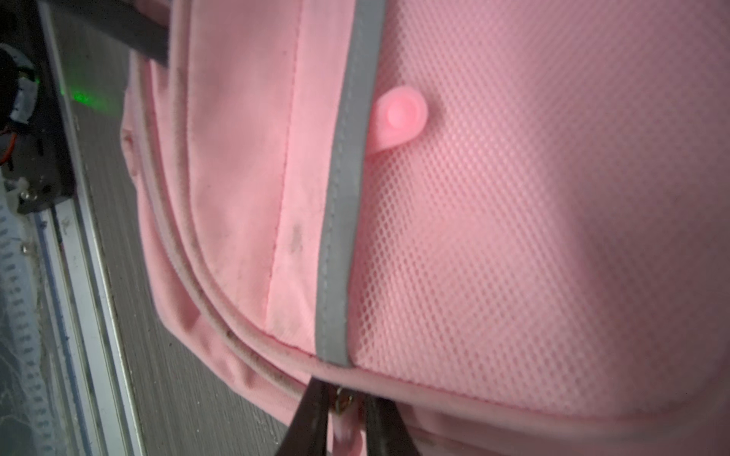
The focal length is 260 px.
What lateral offset do the fingertips have to make up to be aligned with the pink bag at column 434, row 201? Use a full sentence. Measured sideways from the fingers, the position of the pink bag is 0.021 meters right.
Report the distance the grey strip at column 361, row 70 lies ahead of the fingertips along the gripper's heading. Use a full sentence. The gripper's remaining advance to be level with the grey strip at column 361, row 70 is 0.008 meters.
Side offset from my fingertips to the grey strip at column 361, row 70? Use a full sentence. To be in line with the grey strip at column 361, row 70, the fingertips should slide 0.004 meters right.
Wrist camera view: which way, up or down, to aim the gripper at the pink bag? Use a full sentence. In the gripper's camera frame, the direction toward the pink bag is up.
